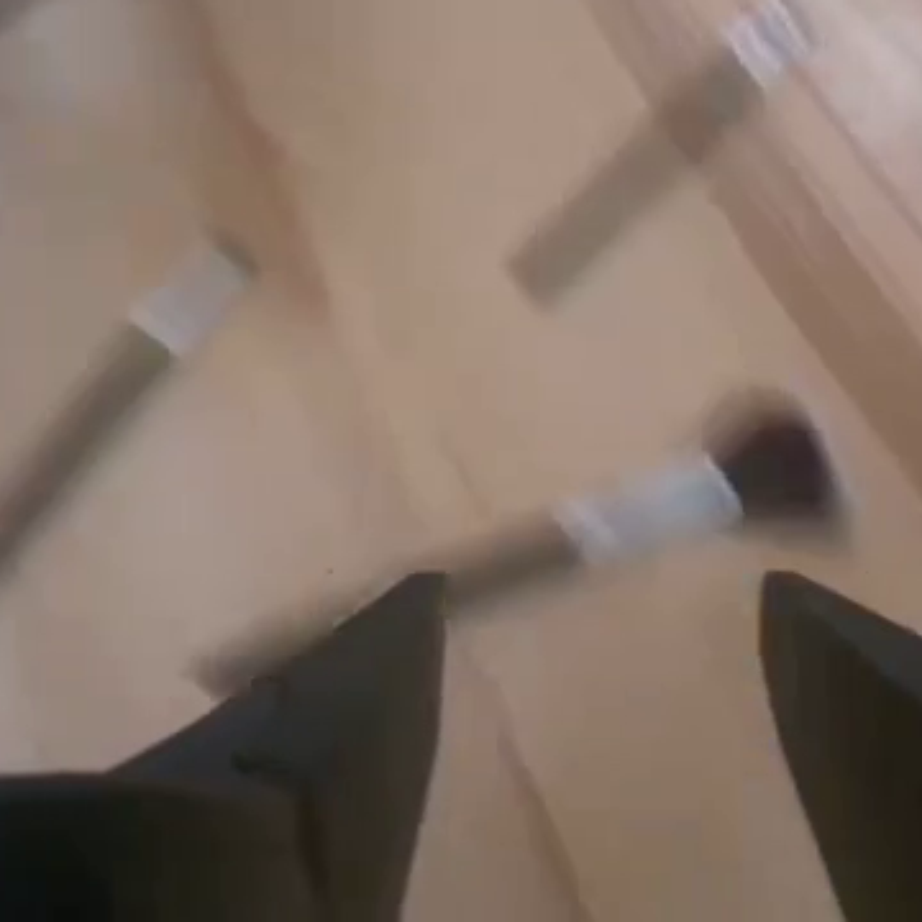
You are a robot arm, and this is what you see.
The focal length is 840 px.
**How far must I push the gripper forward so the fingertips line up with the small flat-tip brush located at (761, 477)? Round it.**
10 cm

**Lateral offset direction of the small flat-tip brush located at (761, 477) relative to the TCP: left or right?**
right

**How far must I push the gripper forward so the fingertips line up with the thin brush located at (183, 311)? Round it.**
12 cm

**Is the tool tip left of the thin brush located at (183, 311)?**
no

